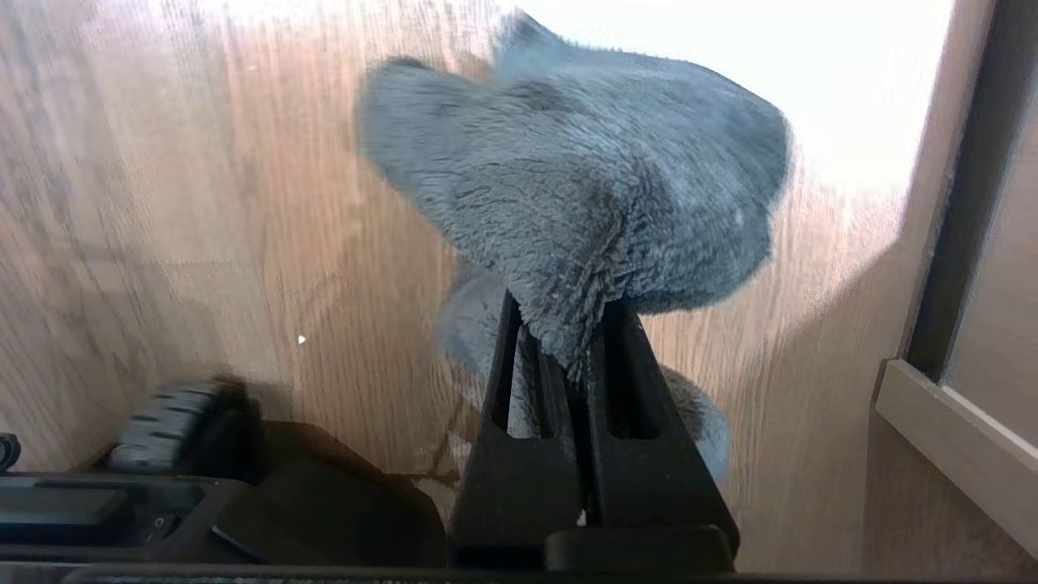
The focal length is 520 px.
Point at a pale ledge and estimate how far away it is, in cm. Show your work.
Pixel: (949, 439)
Edges: (947, 476), (998, 421)
Span in pixels = sqrt((998 - 947)^2 + (476 - 421)^2) = 75 px
Real span ≈ 6.2 cm
Depth = focal length * real span / span in pixels = 520 * 6.2 / 75 = 43.0 cm
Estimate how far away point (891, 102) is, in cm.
43.4
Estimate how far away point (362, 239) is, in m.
0.481
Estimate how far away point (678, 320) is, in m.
0.505
